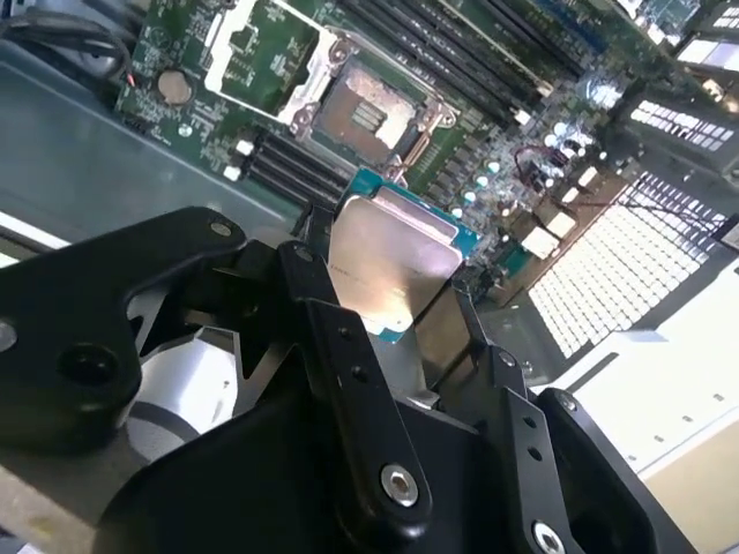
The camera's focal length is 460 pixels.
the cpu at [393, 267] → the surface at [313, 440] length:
8 cm
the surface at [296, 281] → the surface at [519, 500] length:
6 cm
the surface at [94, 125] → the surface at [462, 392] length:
29 cm
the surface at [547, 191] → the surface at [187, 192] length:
25 cm
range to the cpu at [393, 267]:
14 cm
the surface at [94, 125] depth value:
28 cm
